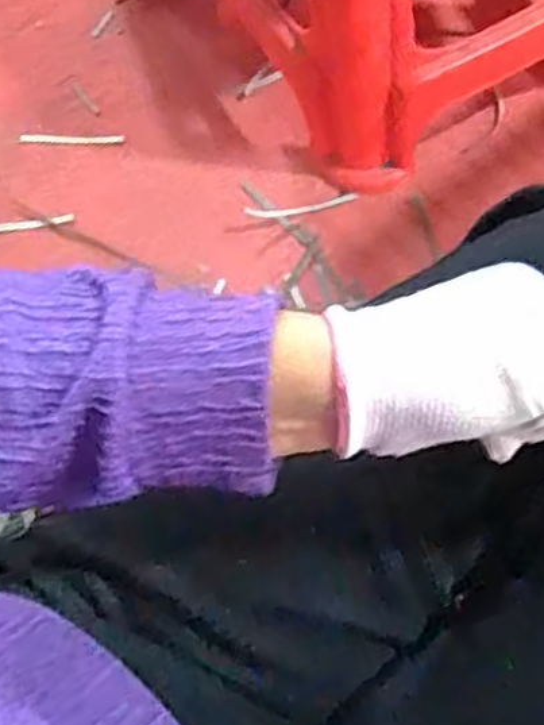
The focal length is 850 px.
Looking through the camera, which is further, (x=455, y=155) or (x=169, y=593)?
(x=455, y=155)

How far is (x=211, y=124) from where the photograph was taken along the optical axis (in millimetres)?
1054

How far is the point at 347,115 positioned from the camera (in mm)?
929

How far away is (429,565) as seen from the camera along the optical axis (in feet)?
1.33

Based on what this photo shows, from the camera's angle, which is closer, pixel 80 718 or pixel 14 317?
pixel 14 317

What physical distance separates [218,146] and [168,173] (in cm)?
7.1

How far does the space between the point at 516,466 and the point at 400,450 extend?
0.09 m

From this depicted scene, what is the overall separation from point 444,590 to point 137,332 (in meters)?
0.19

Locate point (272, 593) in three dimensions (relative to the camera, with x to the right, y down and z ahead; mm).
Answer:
(2, 101, 413)

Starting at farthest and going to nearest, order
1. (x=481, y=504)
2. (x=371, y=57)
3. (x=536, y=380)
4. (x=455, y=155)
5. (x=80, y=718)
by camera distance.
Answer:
(x=455, y=155)
(x=371, y=57)
(x=481, y=504)
(x=80, y=718)
(x=536, y=380)

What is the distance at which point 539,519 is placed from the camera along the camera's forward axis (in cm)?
39.0

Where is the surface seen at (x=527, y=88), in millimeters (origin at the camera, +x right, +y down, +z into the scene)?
(316, -337, 994)

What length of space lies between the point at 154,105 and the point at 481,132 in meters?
0.42

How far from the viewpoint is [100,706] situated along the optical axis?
0.36m

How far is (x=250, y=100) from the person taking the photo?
3.442 feet

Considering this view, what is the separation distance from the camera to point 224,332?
309mm

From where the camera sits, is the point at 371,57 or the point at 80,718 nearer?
the point at 80,718

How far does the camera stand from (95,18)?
1.17m

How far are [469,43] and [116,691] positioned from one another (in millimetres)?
717

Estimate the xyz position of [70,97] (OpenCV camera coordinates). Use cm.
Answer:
(-26.3, -34.7, 110.9)

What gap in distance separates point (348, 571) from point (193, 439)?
0.13 m

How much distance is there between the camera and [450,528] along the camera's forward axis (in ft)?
1.32

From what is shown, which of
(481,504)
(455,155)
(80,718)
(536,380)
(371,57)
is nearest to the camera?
(536,380)
